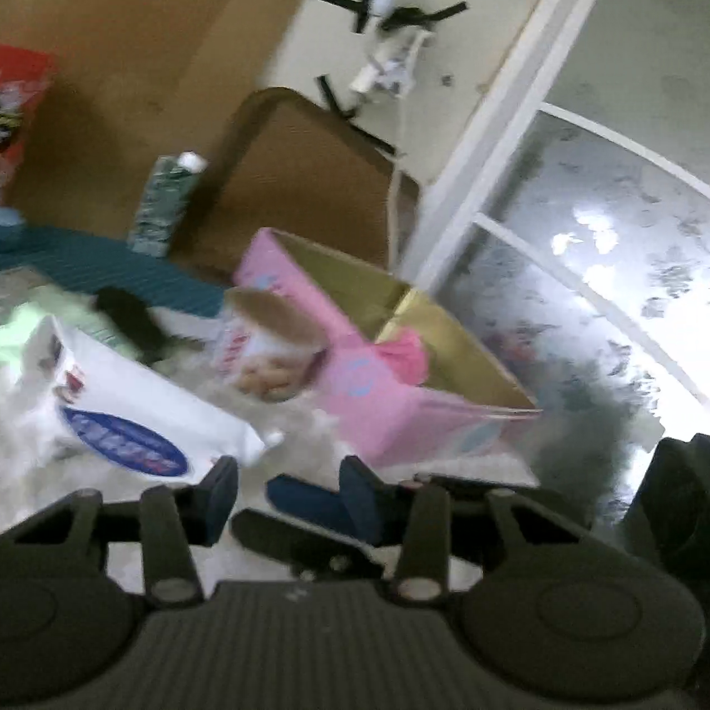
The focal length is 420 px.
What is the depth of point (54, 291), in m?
0.27
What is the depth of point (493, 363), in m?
0.52
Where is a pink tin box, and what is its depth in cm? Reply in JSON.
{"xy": [395, 420], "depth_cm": 28.5}
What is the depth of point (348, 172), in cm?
55.7
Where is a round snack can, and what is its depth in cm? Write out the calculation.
Position in the image: (268, 344)
Opposite edges: (222, 328), (312, 365)
Apparent span = sqrt((312 - 222)^2 + (365 - 328)^2) = 97 px
Physical span ≈ 7.2 cm
Depth = focal length * physical span / apparent span = 420 * 7.2 / 97 = 31.2 cm
